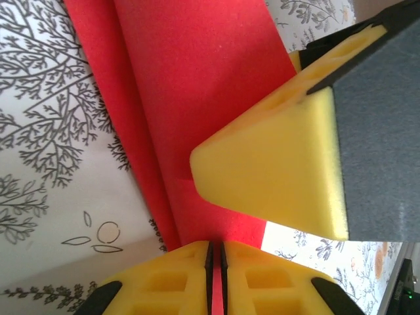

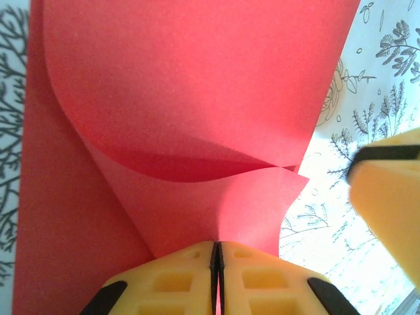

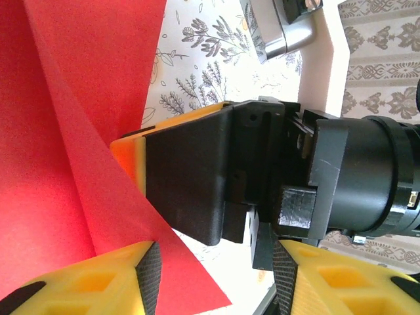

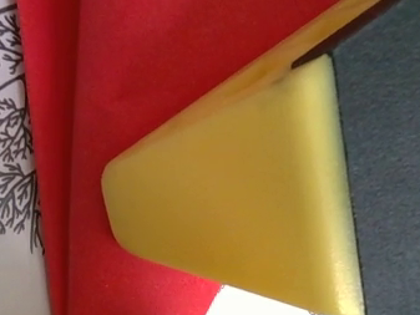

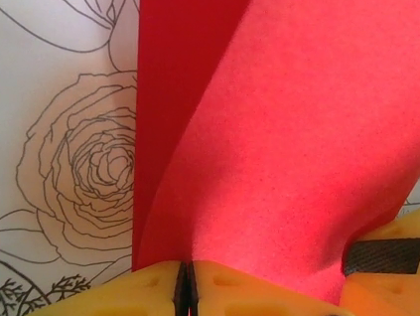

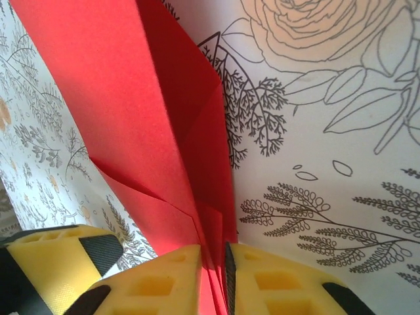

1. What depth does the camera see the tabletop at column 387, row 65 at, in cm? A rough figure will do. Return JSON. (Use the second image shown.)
{"answer_cm": 13}
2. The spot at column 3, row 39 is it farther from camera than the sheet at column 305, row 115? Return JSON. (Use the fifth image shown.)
{"answer": false}
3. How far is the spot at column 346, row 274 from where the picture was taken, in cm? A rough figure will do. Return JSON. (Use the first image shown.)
{"answer_cm": 24}
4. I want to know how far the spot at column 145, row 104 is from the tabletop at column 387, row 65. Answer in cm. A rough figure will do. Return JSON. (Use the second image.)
{"answer_cm": 13}
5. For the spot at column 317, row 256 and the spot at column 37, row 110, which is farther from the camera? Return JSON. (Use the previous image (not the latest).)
{"answer": "spot at column 317, row 256"}
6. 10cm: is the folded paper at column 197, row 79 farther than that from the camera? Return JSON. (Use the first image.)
{"answer": false}
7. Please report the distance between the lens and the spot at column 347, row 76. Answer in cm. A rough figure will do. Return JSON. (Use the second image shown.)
{"answer_cm": 11}
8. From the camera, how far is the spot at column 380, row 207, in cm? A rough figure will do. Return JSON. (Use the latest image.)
{"answer_cm": 6}
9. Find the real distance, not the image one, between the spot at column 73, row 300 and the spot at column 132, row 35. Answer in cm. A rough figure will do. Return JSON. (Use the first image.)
{"answer_cm": 8}
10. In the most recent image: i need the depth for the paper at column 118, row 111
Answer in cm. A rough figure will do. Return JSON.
{"answer_cm": 11}
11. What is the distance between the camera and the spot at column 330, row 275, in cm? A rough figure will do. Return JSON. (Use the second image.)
{"answer_cm": 18}
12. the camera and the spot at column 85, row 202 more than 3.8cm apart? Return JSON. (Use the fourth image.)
{"answer": true}
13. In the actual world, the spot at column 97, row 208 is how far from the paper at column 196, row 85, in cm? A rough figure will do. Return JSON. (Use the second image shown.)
{"answer_cm": 4}
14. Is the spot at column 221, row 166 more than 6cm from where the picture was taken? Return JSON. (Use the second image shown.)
{"answer": true}
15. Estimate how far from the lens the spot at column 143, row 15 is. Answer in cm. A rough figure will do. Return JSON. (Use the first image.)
{"answer_cm": 7}
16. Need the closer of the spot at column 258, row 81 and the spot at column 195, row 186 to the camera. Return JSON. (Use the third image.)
{"answer": "spot at column 195, row 186"}
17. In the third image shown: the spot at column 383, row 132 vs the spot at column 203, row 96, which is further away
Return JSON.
{"answer": "spot at column 203, row 96"}
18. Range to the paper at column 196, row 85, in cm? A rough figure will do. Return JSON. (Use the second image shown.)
{"answer_cm": 7}
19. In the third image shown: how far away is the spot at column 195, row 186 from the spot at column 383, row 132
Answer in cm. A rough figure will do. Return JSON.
{"answer_cm": 9}
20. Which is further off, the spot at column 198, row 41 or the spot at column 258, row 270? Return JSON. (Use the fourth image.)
{"answer": "spot at column 198, row 41"}
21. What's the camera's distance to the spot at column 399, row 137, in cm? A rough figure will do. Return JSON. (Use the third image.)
{"answer_cm": 11}
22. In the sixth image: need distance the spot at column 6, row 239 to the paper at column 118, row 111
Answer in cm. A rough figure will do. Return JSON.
{"answer_cm": 13}
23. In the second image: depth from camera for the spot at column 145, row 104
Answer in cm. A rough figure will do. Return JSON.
{"answer_cm": 6}
